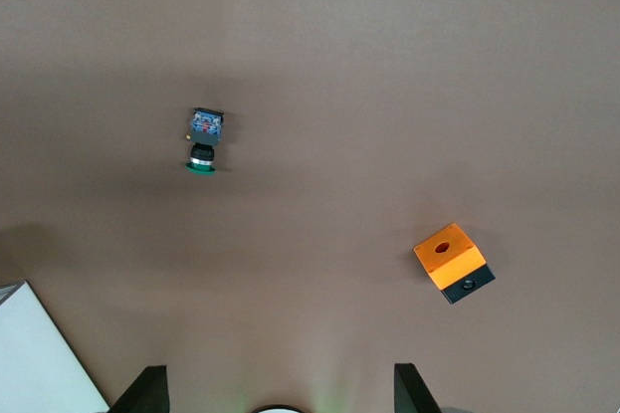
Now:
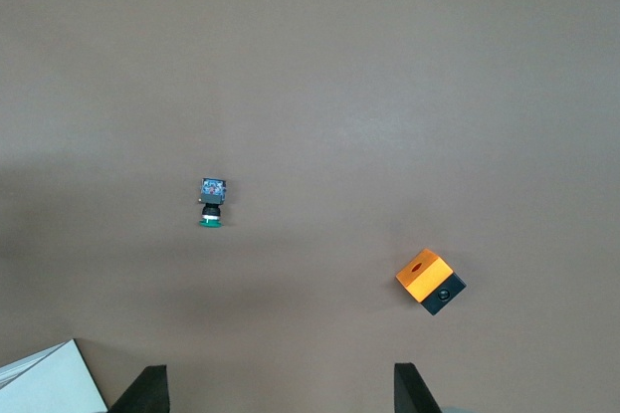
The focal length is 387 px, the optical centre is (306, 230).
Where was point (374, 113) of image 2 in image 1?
[432, 48]
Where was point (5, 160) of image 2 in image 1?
out of view
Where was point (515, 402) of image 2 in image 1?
[501, 375]
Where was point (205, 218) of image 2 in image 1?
[195, 162]
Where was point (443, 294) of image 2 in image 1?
[467, 283]
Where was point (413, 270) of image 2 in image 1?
[437, 250]
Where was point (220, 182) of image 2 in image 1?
[217, 117]
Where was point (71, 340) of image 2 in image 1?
[24, 284]
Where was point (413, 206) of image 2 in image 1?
[452, 174]
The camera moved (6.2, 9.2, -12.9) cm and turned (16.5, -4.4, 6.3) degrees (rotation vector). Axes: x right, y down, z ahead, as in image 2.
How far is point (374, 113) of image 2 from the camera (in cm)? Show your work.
In image 1: (432, 48)
Lens distortion: small
With the camera's turn undone = (432, 48) rotated by (-16.5, 4.4, -6.3) degrees = (439, 155)
Disparity in x = 439 − 374 = 65 px
Pixels from centre = 439 − 306 = 133 px
Depth = (focal length × move right − pixels from centre × move ahead) ÷ disparity = (387 × 6.2 − 133 × (-12.9)) ÷ 65 = (2399.4 − (-1715.7)) ÷ 65 = 4115.1 ÷ 65 = 63.3 cm
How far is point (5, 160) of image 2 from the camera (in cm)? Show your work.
In image 1: out of view, so can't triangulate
Estimated depth ≈ 64.4 cm
